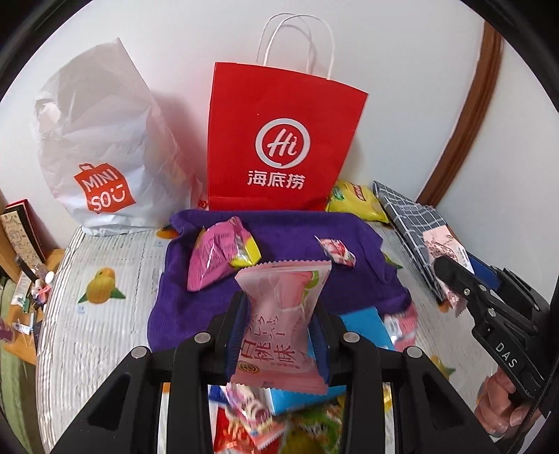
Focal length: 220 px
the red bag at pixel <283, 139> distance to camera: 11.7 in.
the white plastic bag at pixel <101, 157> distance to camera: 7.5 in.
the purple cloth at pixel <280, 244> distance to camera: 14.2 in.
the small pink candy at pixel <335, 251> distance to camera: 13.5 in.
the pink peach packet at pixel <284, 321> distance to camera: 3.7 in.
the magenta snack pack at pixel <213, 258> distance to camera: 10.2 in.
